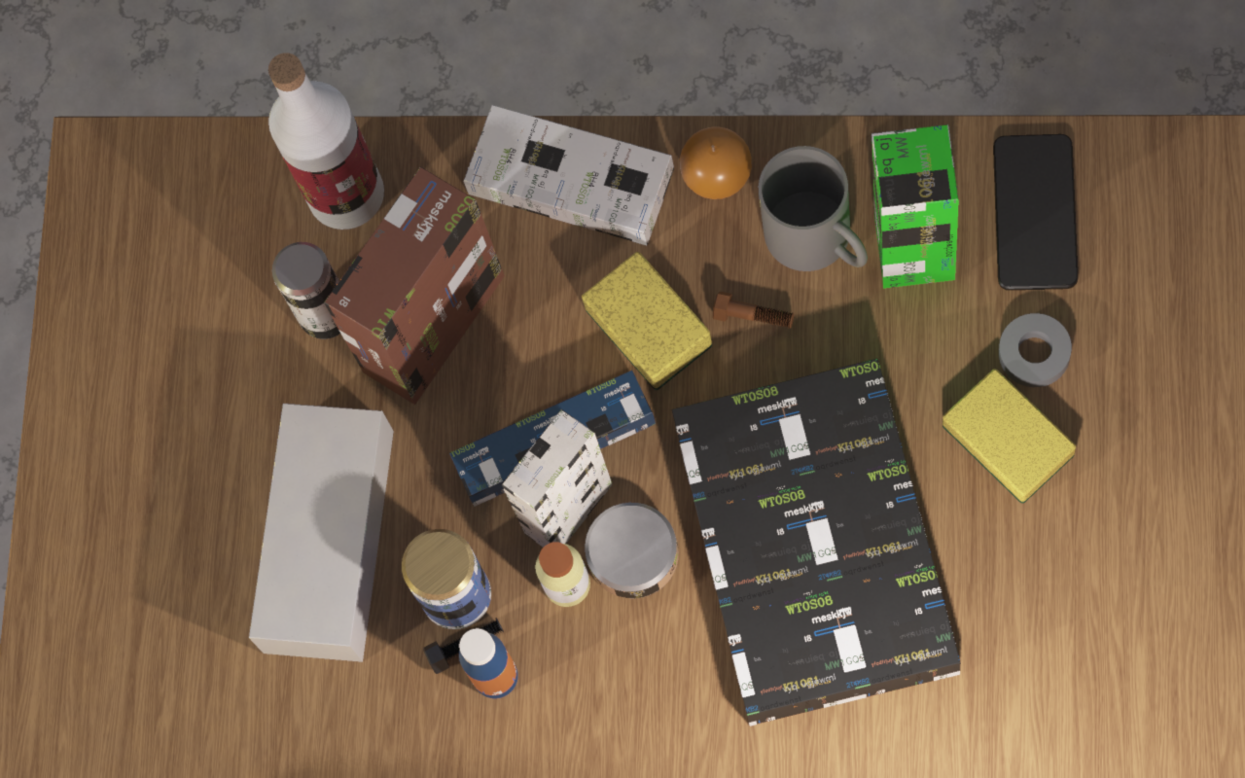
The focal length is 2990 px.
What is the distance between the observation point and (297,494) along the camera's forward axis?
9.089 feet

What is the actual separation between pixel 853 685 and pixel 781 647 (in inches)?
2.89

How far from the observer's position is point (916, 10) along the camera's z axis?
3.930 meters

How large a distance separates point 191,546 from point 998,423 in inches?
30.24

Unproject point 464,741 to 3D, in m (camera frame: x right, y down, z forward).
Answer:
(-0.145, 0.324, 2.753)

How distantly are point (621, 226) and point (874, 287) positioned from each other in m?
0.249

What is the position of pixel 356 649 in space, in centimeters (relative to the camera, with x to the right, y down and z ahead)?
(-24.4, 23.9, 275.1)

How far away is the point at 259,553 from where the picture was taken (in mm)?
2826

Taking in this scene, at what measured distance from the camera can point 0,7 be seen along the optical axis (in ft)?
13.301

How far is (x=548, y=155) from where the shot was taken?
2.883 meters

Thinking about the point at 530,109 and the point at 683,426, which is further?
the point at 530,109

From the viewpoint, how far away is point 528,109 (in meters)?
3.937

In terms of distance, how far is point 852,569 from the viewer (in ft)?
8.917

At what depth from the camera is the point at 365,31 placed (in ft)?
13.101

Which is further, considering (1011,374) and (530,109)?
(530,109)

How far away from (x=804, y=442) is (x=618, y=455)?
184 millimetres

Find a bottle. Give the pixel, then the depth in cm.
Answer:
[487, 663], 266.1 cm

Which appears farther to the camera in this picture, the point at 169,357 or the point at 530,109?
the point at 530,109

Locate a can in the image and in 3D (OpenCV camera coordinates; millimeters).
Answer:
(306, 287), at (-291, -94, 2760)
